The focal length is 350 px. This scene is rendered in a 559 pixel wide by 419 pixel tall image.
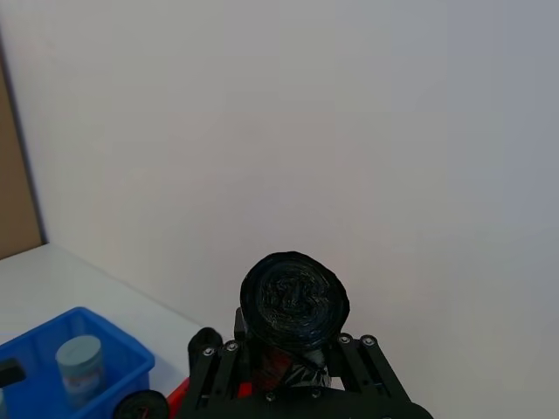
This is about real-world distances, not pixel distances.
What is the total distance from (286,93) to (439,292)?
27.0cm

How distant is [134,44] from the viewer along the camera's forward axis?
474mm

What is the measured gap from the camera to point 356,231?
1.273 feet

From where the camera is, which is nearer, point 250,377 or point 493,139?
point 250,377

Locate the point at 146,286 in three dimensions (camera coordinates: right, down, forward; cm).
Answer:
(-24.7, 14.5, 64.4)

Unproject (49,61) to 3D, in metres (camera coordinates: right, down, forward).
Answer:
(-0.391, -0.254, 0.583)

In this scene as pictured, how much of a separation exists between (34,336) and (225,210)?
30.8cm

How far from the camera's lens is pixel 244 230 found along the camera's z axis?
476 millimetres

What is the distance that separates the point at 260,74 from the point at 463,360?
1.272ft

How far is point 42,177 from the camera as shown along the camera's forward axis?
72.4 cm

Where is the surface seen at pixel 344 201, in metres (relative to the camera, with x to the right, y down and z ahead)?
(0.074, -0.010, 0.384)

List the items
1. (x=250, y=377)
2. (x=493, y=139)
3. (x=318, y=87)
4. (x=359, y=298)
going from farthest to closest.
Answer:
(x=359, y=298), (x=318, y=87), (x=493, y=139), (x=250, y=377)

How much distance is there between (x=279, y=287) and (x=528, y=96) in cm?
26.7

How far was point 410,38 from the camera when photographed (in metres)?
0.299

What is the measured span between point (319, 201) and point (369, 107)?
0.387 ft

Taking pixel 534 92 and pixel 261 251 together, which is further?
pixel 261 251

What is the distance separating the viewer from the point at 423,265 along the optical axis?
360mm

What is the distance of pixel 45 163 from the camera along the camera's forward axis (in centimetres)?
69.9

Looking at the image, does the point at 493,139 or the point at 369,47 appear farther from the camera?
the point at 369,47

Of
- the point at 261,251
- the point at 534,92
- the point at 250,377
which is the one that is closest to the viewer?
the point at 250,377

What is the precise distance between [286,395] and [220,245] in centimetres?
40.5

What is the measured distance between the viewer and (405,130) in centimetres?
32.7

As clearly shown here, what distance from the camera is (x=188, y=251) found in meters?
0.551
